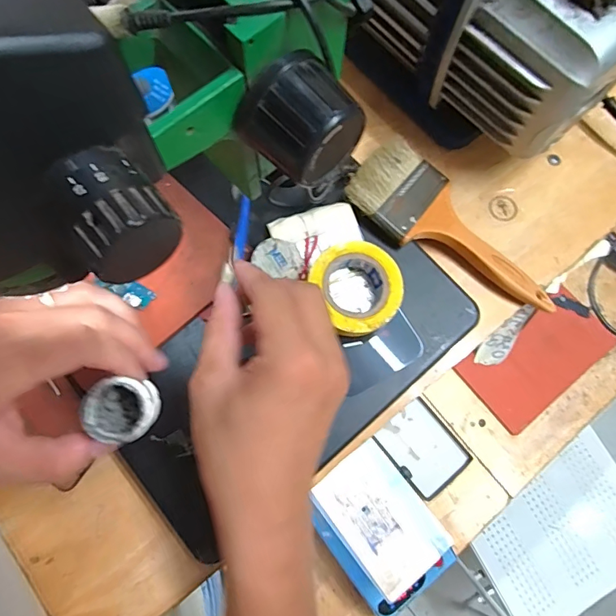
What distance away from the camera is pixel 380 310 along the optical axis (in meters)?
0.299

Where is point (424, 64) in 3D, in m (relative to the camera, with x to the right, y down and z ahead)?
(0.090, -0.189, 0.343)

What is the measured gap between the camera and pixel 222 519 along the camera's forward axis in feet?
0.693

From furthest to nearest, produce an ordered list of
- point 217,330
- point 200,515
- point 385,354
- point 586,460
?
point 586,460 > point 385,354 > point 200,515 > point 217,330

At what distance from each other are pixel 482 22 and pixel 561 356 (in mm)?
591

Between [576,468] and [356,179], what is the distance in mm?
908

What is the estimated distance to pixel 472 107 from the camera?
337mm

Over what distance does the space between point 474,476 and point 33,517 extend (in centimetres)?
59.5

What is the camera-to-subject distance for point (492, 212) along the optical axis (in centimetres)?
37.1

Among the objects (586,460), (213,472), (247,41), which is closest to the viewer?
(247,41)

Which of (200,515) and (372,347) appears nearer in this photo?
(200,515)

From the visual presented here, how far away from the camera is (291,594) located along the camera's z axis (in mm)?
221

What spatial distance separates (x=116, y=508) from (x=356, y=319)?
206 mm

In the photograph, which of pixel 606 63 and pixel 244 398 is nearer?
pixel 244 398

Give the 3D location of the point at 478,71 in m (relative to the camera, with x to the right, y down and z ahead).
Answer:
(0.120, -0.165, 0.310)

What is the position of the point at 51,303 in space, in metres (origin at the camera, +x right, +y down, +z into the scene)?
(-0.141, -0.002, 0.243)

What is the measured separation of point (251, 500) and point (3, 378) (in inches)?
5.21

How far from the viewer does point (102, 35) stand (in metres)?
0.112

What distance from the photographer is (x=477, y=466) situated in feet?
2.240

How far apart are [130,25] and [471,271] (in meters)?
0.280

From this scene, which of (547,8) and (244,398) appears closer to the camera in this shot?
(244,398)

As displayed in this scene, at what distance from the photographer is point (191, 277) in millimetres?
324

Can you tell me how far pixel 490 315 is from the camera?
0.346 metres
